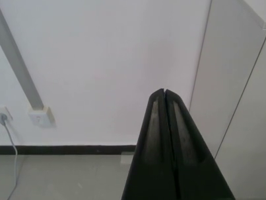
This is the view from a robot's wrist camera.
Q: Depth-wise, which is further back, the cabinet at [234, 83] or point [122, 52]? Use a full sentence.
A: Of the cabinet at [234, 83] and point [122, 52], the camera is farther from point [122, 52].
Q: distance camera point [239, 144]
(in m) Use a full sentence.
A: In camera coordinates, point [239, 144] has a depth of 0.453 meters.
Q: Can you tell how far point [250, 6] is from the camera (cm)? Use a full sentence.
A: From where the picture was taken, point [250, 6] is about 32.5 centimeters away.
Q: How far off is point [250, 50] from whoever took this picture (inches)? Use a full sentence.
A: Relative to the camera, point [250, 50] sits at a depth of 12.9 inches.
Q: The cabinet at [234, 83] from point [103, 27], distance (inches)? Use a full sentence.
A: The direct distance between the cabinet at [234, 83] and point [103, 27] works out to 14.3 inches.
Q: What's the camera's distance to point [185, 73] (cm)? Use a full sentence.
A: Measured from the camera, point [185, 73] is 66.3 centimeters away.
